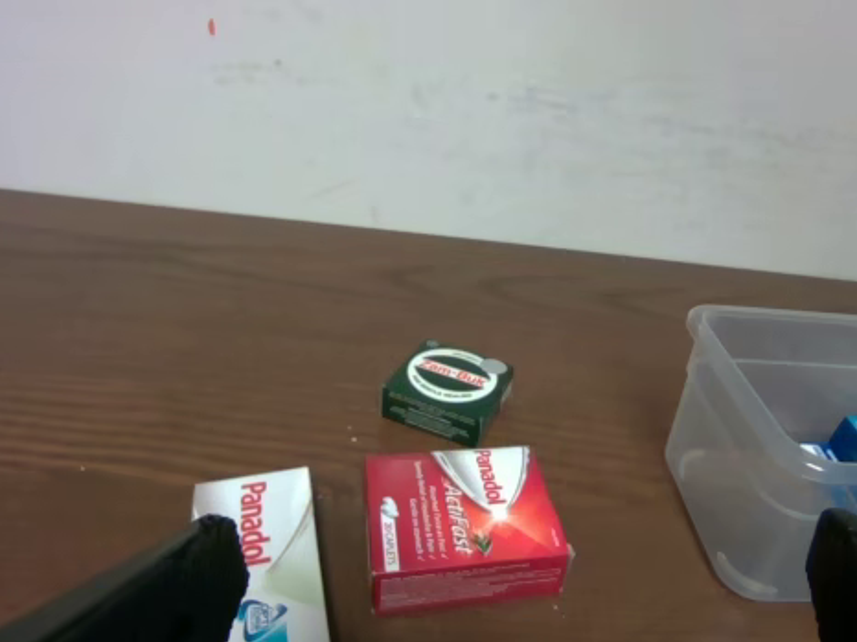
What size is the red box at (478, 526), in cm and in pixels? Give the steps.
Actual size ≈ 8.5 cm
Opposite edges: (371, 536), (558, 519)
Apparent size = √((558 - 371)² + (536 - 519)²) = 188 px
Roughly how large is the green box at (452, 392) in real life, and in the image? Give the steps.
Actual size ≈ 6.8 cm
Opposite edges: (394, 372), (498, 408)
Apparent size = √((498 - 394)² + (408 - 372)²) = 110 px
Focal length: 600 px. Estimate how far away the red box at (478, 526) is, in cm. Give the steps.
Depth = focal length · actual size / apparent size = 600 · 8.5 / 188 = 27.1 cm
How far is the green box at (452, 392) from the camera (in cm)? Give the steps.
Depth = focal length · actual size / apparent size = 600 · 6.8 / 110 = 37.1 cm
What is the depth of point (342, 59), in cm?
52.2
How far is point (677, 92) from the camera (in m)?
0.551
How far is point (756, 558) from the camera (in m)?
0.278
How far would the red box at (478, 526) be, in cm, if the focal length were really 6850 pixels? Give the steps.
Depth = focal length · actual size / apparent size = 6850 · 8.5 / 188 = 309.7 cm
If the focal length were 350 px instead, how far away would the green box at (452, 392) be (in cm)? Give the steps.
Depth = focal length · actual size / apparent size = 350 · 6.8 / 110 = 21.6 cm
